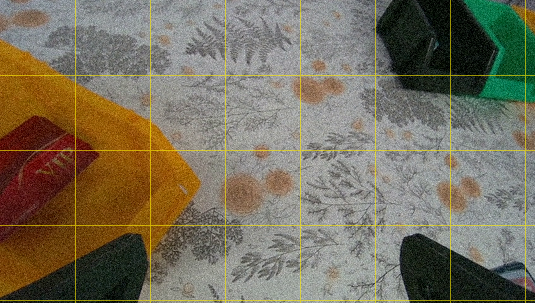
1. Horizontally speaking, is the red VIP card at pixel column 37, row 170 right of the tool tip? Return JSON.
{"estimate": false}
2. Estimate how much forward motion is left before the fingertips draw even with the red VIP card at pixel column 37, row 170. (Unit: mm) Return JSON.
{"estimate_mm": 109}
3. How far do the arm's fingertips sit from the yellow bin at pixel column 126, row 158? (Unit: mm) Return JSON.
{"estimate_mm": 192}
